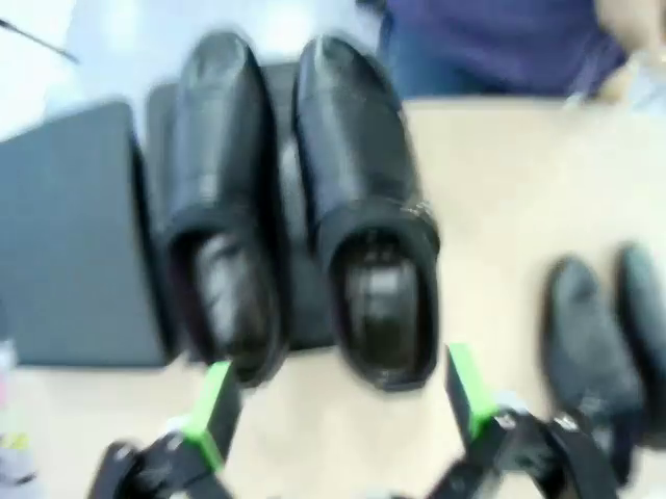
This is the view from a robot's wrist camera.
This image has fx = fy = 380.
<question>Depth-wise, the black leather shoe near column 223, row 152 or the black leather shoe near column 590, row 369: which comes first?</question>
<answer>The black leather shoe near column 223, row 152, by the look of it.</answer>
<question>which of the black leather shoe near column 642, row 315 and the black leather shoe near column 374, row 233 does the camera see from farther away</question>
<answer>It's the black leather shoe near column 642, row 315.</answer>
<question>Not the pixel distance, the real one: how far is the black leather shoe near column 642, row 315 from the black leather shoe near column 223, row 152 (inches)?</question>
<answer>Best guess: 17.7 inches.</answer>
